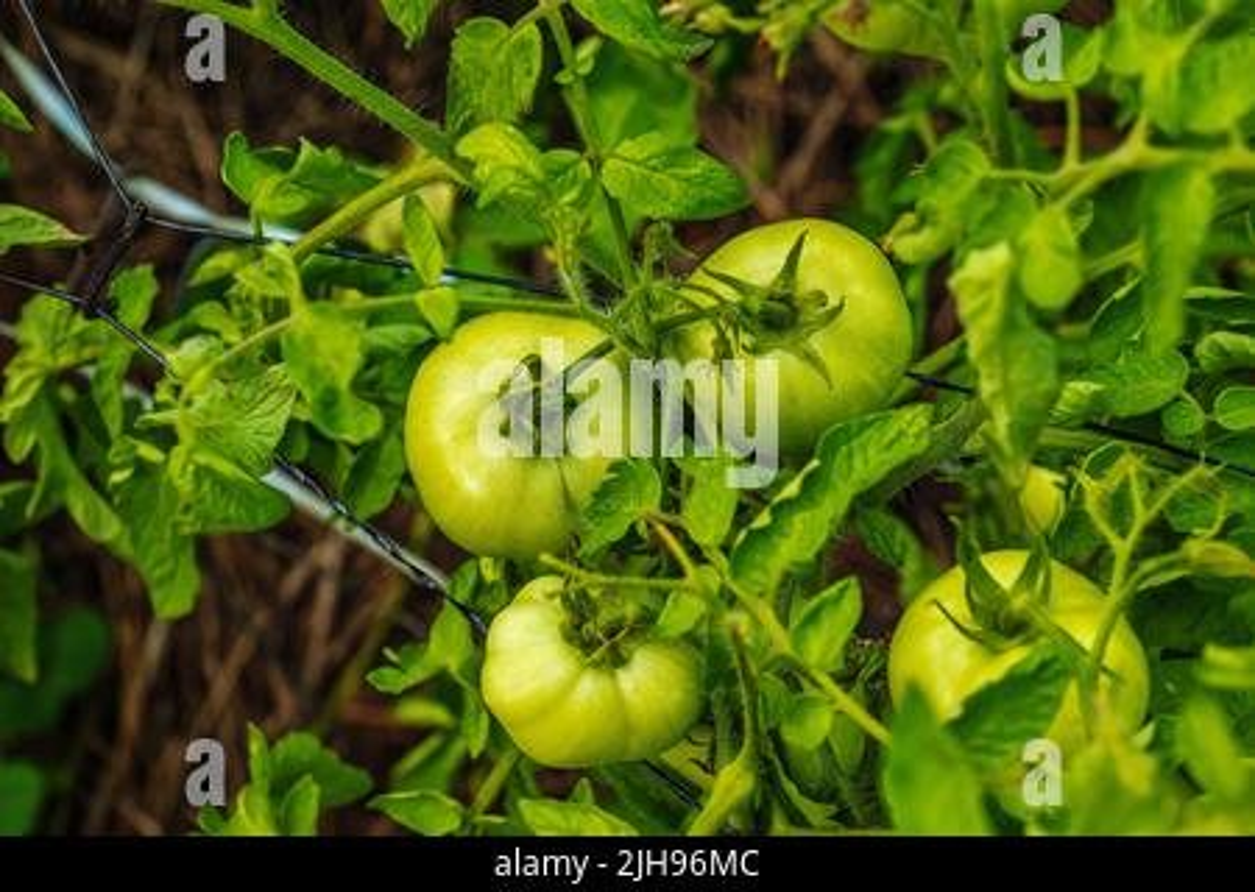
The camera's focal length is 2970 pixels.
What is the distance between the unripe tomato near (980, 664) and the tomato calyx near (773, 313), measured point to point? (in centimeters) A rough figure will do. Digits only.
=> 12
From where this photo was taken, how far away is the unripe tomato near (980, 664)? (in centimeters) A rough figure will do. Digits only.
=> 81
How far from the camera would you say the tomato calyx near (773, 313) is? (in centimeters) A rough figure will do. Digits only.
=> 84
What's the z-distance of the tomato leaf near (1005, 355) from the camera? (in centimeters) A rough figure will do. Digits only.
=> 71
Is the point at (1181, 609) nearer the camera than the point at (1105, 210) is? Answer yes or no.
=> yes
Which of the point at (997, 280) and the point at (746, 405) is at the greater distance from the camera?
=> point at (746, 405)
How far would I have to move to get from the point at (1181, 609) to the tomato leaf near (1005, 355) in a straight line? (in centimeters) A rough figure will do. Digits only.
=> 23
